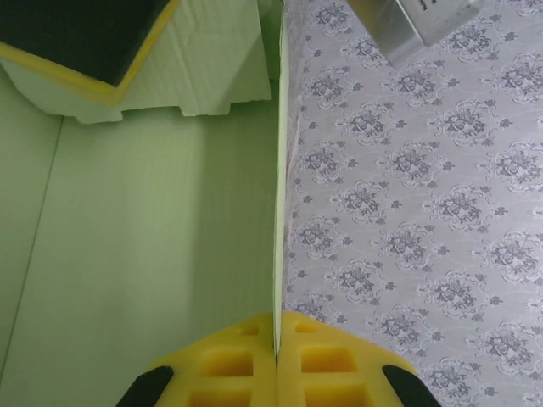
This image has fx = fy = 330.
**Question:** Of the two, the spot at pixel (239,329) and the spot at pixel (362,180), which is closest to the camera?
**Answer:** The spot at pixel (239,329) is closer.

**Question:** distance from the spot at pixel (445,232) to the spot at pixel (514,288)? (Unit: centimeters)
**Answer:** Roughly 10.6 cm in a straight line.

**Question:** Guess how far the spot at pixel (315,98) is from the lens. (Unit: centimeters)
**Answer:** The depth is 51.8 cm.

**Question:** Estimate how far the spot at pixel (295,346) lies from the spot at pixel (463,242) in the physical scene. (Unit: centimeters)
**Answer:** About 45.0 cm.

**Question:** How far into the scene is the spot at pixel (445,232), counting from the camera? (Unit: centimeters)
**Answer:** Somewhere near 45.0 cm.

**Question:** Between the spot at pixel (295,346) and the spot at pixel (514,288), which is nearer the lens?
**Answer:** The spot at pixel (295,346), it seems.

**Question:** I want to know how far the spot at pixel (239,329) is from the spot at pixel (315,98). (Unit: centimeters)
**Answer:** 48.5 cm

**Question:** Depth reading at the spot at pixel (463,242)? (Unit: centimeters)
**Answer:** Its depth is about 44.3 cm.

